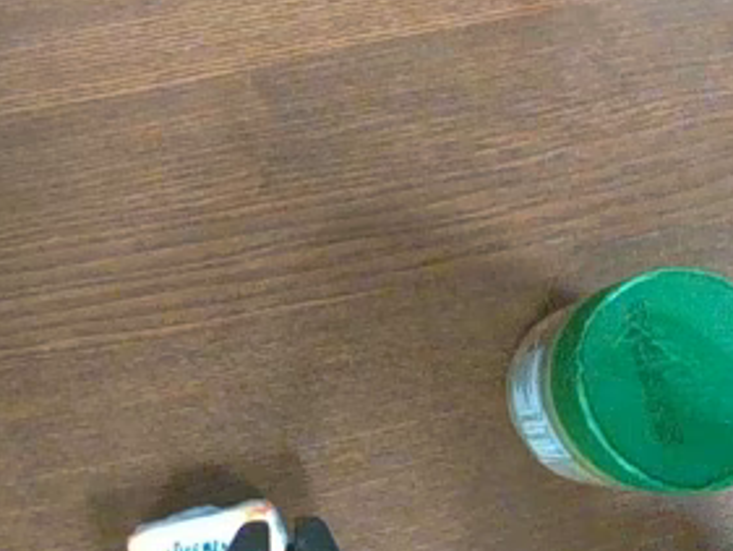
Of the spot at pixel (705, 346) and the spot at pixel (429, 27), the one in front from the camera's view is the spot at pixel (705, 346).
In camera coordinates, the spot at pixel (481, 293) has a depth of 34 cm.
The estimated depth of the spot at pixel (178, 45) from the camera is 35 cm.
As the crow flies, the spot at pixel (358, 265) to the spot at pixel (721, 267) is 15 cm.
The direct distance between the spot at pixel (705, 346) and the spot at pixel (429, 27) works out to 18 cm.
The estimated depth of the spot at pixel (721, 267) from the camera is 35 cm.
